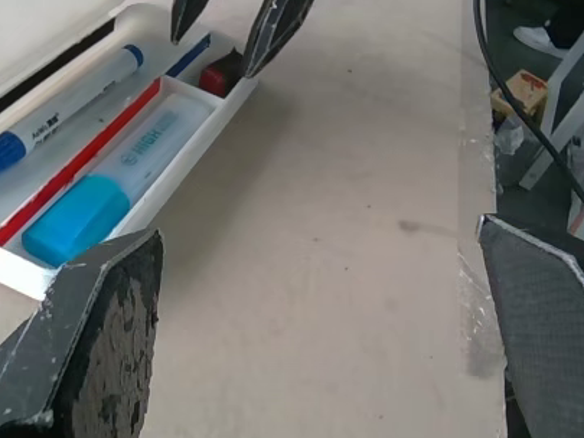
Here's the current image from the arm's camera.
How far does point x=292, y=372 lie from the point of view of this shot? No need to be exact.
20 centimeters
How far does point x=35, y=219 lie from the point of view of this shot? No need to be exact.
21 centimeters
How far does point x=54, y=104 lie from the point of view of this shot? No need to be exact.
25 centimeters
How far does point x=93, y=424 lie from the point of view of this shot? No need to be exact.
7 centimeters
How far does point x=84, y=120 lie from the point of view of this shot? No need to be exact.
26 centimeters
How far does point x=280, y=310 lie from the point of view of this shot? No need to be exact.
22 centimeters
